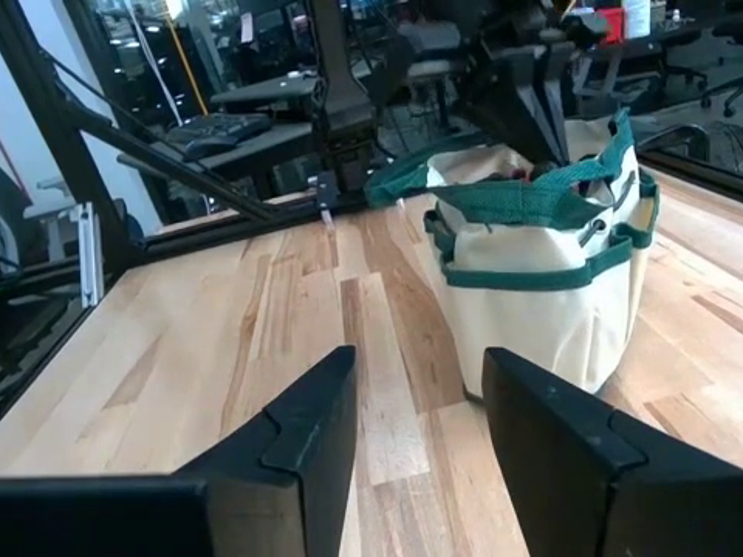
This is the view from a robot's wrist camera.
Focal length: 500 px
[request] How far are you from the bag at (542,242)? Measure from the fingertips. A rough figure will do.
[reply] About 13 centimetres
